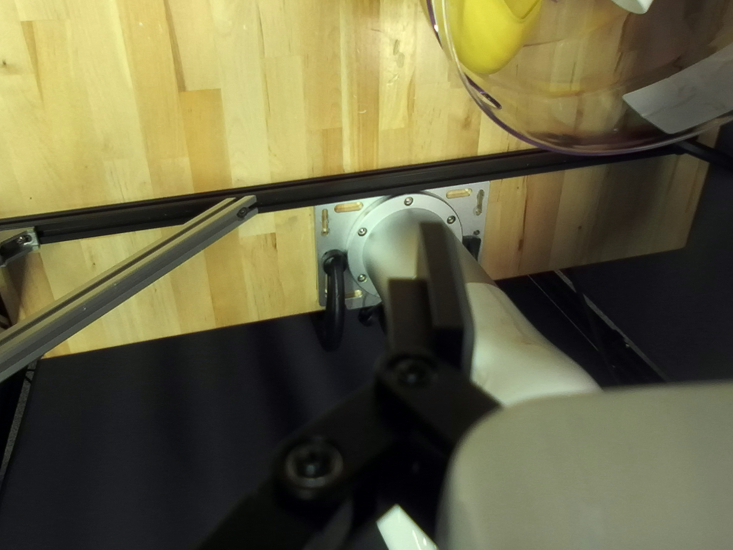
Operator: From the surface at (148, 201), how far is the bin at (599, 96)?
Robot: 453mm
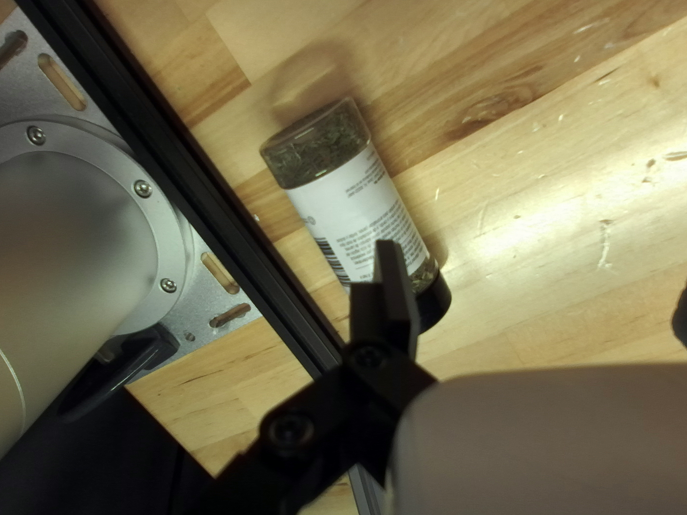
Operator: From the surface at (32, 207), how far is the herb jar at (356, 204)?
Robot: 127mm
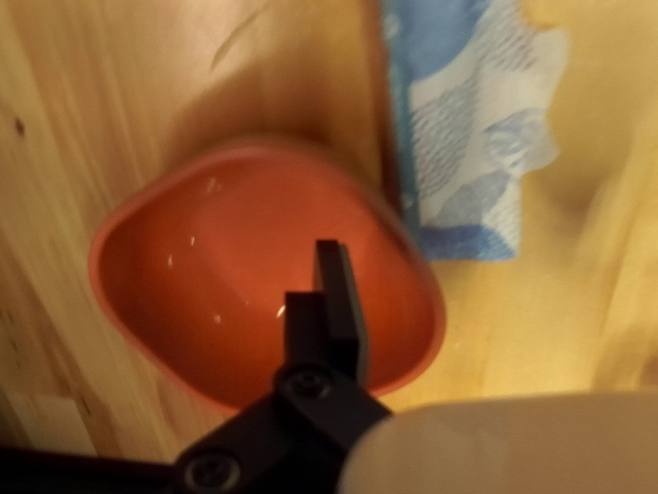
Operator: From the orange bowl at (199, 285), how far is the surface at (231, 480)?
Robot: 128mm
